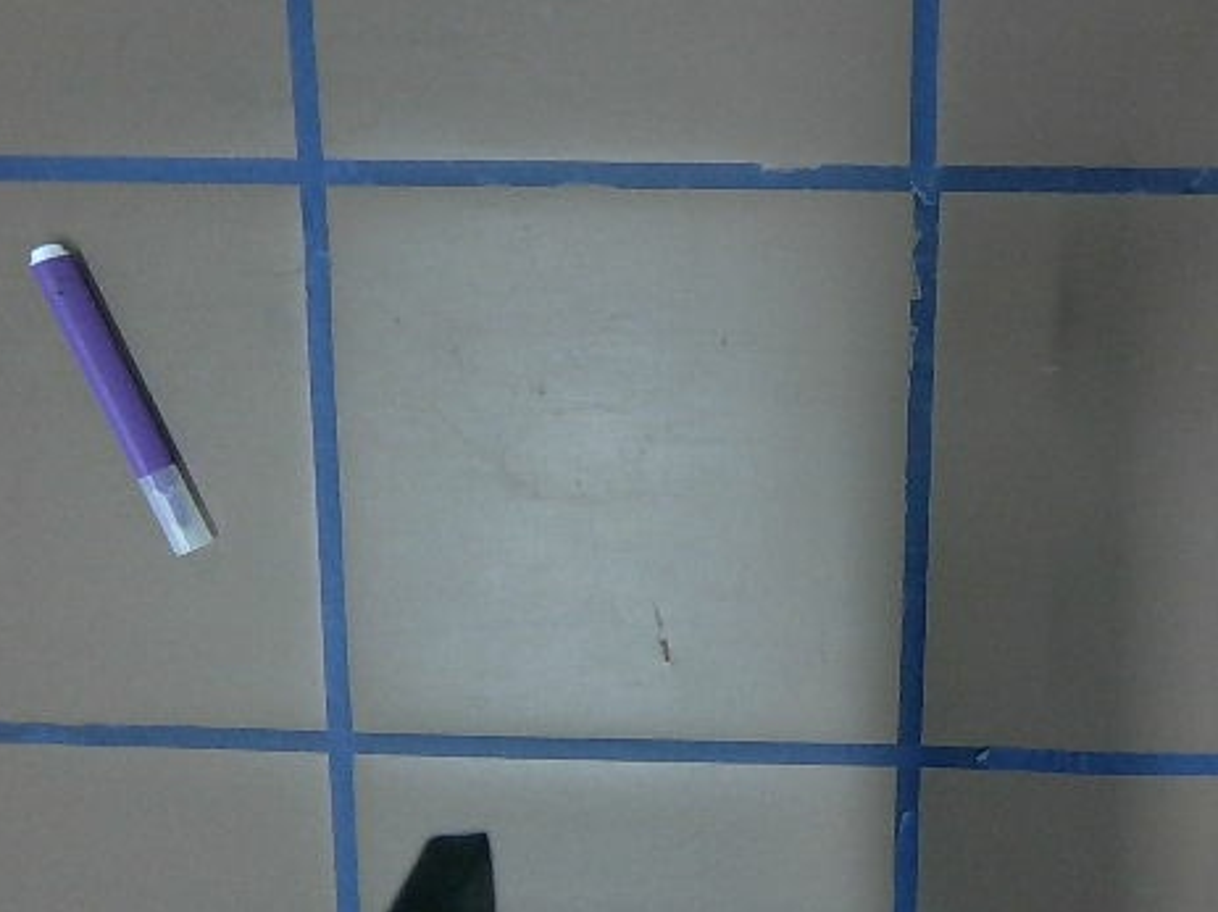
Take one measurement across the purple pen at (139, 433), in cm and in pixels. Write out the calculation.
Physical span ≈ 13.3 cm
Edges: (44, 245), (197, 547)
Span in pixels = √((197 − 44)² + (547 − 245)²) = 339 px
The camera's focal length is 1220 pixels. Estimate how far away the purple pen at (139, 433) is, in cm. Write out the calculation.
Distance from the camera = focal length × physical span ÷ span in pixels = 1220 × 13.3 ÷ 339 = 47.9 cm
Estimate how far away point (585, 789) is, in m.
0.519
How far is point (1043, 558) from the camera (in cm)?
49.6
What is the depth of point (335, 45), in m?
0.470
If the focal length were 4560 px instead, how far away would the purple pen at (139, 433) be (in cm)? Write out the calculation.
Distance from the camera = focal length × physical span ÷ span in pixels = 4560 × 13.3 ÷ 339 = 178.9 cm
